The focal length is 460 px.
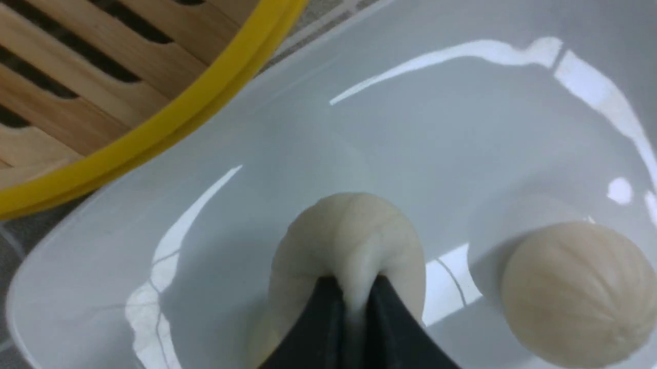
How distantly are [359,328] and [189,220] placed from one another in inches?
3.19

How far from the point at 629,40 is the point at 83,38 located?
18.0 cm

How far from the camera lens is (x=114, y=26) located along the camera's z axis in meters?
0.12

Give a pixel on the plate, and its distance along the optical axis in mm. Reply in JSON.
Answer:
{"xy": [410, 143], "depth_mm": 164}

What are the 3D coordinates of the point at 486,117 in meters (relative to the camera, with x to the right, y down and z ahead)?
(0.056, -0.026, 0.166)

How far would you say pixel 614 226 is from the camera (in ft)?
0.59

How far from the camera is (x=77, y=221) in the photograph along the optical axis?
139mm

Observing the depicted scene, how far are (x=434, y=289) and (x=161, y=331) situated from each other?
0.336 ft

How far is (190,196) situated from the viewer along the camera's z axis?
15.4 cm

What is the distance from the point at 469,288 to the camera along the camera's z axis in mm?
182

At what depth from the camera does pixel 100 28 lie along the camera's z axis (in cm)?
12.3

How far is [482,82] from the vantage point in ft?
0.53

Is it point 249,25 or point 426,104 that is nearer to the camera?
point 249,25

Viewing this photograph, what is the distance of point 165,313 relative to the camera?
0.545ft

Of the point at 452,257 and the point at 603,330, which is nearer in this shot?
the point at 603,330

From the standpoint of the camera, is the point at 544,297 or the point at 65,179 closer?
the point at 65,179

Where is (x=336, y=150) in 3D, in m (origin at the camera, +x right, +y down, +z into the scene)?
(0.002, -0.014, 0.160)

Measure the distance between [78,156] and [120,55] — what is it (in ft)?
0.10
